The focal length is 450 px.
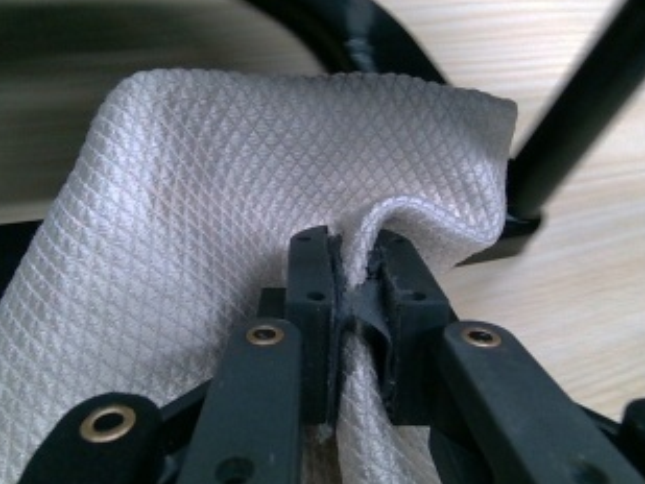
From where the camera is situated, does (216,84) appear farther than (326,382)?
Yes

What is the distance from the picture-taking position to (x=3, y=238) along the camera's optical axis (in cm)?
11.9

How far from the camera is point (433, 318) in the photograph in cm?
7.7

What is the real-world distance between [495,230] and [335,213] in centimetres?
4.1

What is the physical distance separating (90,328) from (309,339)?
0.05 metres

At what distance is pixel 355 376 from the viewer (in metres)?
0.08

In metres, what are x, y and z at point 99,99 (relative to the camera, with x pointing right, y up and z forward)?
(-0.082, 0.053, 0.164)

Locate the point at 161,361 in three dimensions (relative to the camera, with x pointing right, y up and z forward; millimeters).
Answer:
(-33, -25, 92)

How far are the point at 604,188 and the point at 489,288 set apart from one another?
0.265 ft

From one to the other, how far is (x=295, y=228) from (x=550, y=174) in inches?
2.99

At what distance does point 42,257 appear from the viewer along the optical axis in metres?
0.09

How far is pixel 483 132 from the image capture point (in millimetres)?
110

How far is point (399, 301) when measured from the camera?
0.255 feet

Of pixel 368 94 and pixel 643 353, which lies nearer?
pixel 368 94

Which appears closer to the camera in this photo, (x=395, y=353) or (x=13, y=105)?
(x=395, y=353)

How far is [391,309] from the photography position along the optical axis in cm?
8.1

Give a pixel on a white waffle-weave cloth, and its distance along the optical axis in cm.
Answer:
[211, 234], 10.4 cm

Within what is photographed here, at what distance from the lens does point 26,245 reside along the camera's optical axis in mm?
119
